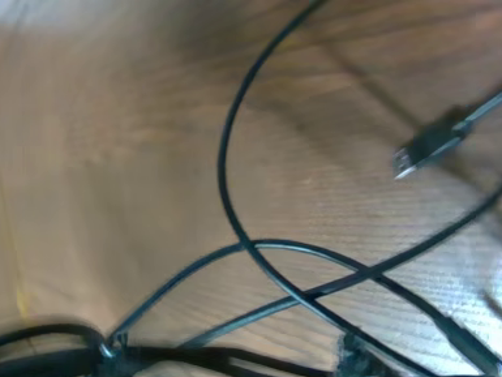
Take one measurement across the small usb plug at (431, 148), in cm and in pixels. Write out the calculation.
True span ≈ 1.7 cm
Opposite edges: (420, 131), (438, 158)
Span in the image = √((438 − 420)² + (158 − 131)²) = 32 px
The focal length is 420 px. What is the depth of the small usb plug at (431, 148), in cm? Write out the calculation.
Distance = focal length × true span / span in the image = 420 × 1.7 / 32 = 22.3 cm
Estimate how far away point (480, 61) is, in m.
0.192
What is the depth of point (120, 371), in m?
0.088
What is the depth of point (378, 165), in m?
0.239
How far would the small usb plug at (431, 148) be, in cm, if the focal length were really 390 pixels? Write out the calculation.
Distance = focal length × true span / span in the image = 390 × 1.7 / 32 = 20.7 cm
